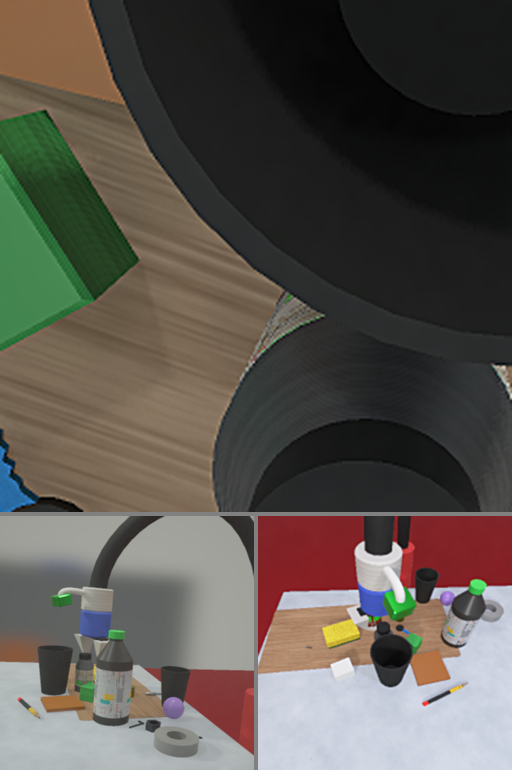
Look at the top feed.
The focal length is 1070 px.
- Tell me the distance between the surface at (228, 336) and the bottle at (364, 498). Roughly is fine.
- 98 mm.
- For the log: distance between the surface at (330, 9) and the surface at (62, 510)? Roughly is fine.
- 115 mm.
- Estimate the camera's range to the bottle at (364, 498). Roughly is fine.
- 120 mm.
- Tell me how far into the scene the surface at (330, 9) sits, measured from the camera. Roughly is fine.
- 186 mm.
